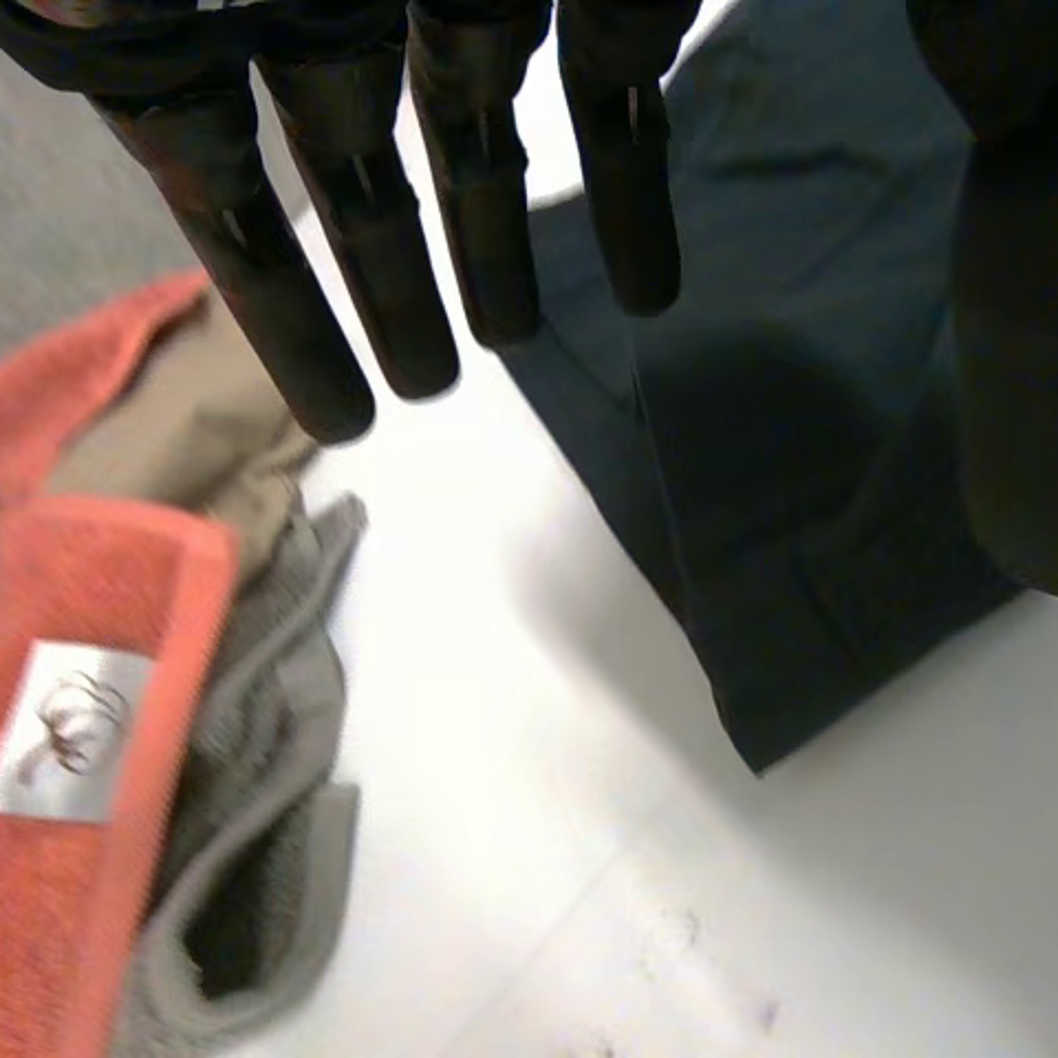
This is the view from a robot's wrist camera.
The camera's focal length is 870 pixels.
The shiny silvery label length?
~5.0 centimeters
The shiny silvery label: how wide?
~3.3 centimeters
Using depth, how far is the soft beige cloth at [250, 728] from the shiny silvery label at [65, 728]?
~5.3 centimeters
